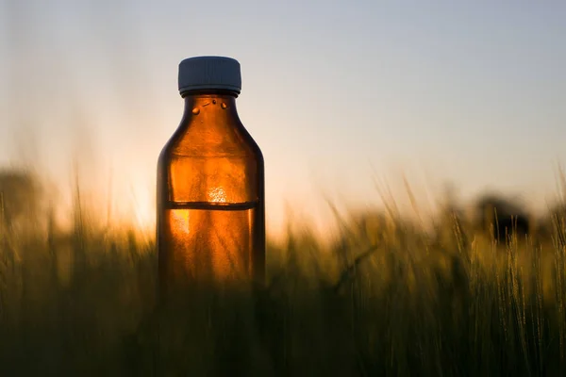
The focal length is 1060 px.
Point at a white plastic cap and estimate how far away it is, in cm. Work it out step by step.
Position in the image: (209, 73)
Endpoints: (179, 73), (241, 74)
Span in pixels = sqrt((241 - 179)**2 + (74 - 73)**2) = 62 px
Actual span ~ 2.9 cm
Depth = focal length * actual span / span in pixels = 1060 * 2.9 / 62 = 49.6 cm
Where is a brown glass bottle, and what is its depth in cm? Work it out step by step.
Position in the image: (209, 185)
Endpoints: (209, 283), (211, 57)
Span in pixels = sqrt((211 - 209)**2 + (283 - 57)**2) = 226 px
Actual span ~ 10.7 cm
Depth = focal length * actual span / span in pixels = 1060 * 10.7 / 226 = 50.2 cm
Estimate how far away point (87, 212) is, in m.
0.40
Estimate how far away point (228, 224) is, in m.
0.49
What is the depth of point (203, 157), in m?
0.50
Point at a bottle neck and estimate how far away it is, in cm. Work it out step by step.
Position in the image: (210, 105)
Endpoints: (185, 104), (235, 105)
Span in pixels = sqrt((235 - 185)**2 + (105 - 104)**2) = 50 px
Actual span ~ 2.4 cm
Depth = focal length * actual span / span in pixels = 1060 * 2.4 / 50 = 50.9 cm
